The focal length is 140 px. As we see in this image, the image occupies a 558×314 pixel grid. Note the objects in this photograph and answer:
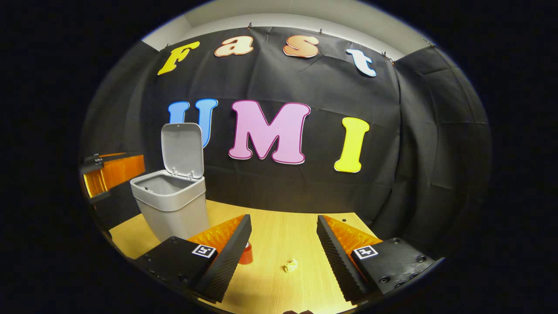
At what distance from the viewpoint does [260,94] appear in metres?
0.523

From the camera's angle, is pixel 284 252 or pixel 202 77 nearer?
pixel 284 252

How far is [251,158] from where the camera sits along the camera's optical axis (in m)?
0.583

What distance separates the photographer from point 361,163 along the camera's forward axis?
599 millimetres

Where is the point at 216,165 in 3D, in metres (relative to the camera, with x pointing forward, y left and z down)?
(0.595, 0.297, 0.024)

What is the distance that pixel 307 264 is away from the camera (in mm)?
332

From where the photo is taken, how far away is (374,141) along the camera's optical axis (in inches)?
22.63

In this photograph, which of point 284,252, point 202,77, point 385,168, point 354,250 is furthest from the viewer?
point 385,168

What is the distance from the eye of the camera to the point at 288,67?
0.508 m

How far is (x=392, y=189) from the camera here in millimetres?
625

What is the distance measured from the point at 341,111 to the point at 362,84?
0.252 meters

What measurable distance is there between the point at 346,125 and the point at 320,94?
19.2 cm

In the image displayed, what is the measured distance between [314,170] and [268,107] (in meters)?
0.361

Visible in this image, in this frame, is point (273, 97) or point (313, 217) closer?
point (273, 97)

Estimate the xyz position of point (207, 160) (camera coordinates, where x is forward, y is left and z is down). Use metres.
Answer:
(0.586, 0.343, -0.006)

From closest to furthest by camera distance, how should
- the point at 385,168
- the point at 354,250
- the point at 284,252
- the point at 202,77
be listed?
1. the point at 354,250
2. the point at 284,252
3. the point at 202,77
4. the point at 385,168

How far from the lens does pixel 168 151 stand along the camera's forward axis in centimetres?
33.7

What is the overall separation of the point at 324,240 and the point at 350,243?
3.1 centimetres

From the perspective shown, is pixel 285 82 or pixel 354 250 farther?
pixel 285 82

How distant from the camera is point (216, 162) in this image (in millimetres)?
590

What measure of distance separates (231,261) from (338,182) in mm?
633

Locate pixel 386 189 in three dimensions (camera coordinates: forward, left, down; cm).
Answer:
(63.8, -63.3, 18.7)

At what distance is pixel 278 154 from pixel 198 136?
0.332m
